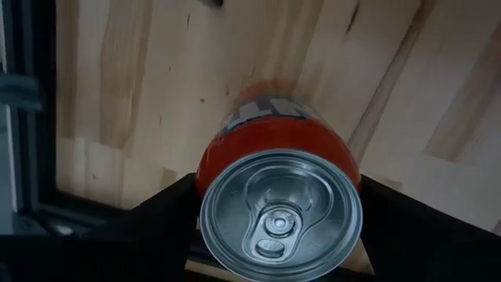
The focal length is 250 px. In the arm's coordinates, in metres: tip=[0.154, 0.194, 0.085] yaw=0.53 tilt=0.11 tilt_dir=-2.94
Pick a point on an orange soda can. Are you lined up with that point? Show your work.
Orange soda can: at (279, 169)
Where the gripper would land: (275, 187)
Error right in the picture ~ 0.002 m
Error up in the picture ~ 0.016 m
Picture right, in the arm's axes = (cos(yaw), sin(yaw)) = (cos(0.53), sin(0.53)) = (0.863, 0.506)
Picture up, in the arm's axes = (-sin(yaw), cos(yaw)) = (-0.506, 0.863)
Move = error right * picture right + error up * picture up = 0.002 * (0.863, 0.506) + 0.016 * (-0.506, 0.863) = (-0.006, 0.015) m
Target = tip + move = (0.154, 0.194) + (-0.006, 0.015) = (0.148, 0.209) m
Distance to move = sqrt((-0.006)**2 + 0.015**2) = 0.016 m
Lined up (within 0.02 m)? 0.016 < 0.02, so yes
